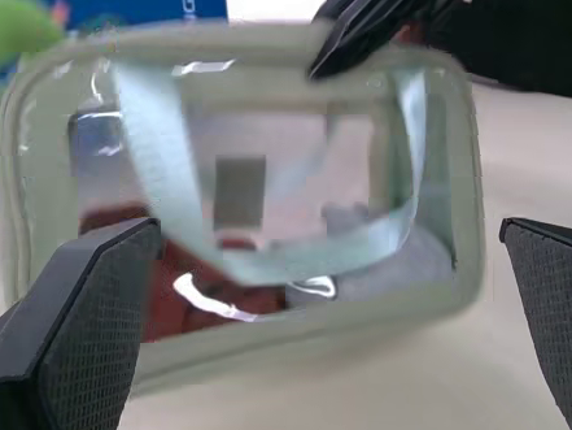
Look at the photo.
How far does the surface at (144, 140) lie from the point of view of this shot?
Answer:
Looks like 21.9 cm.
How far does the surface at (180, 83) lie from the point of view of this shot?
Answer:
Looks like 22.6 cm.
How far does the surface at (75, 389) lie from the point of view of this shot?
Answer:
Looks like 6.6 cm.
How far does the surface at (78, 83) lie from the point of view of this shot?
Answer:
Looks like 20.9 cm.
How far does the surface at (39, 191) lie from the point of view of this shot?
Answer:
Looks like 20.8 cm.
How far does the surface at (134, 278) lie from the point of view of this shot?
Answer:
Looks like 8.7 cm.
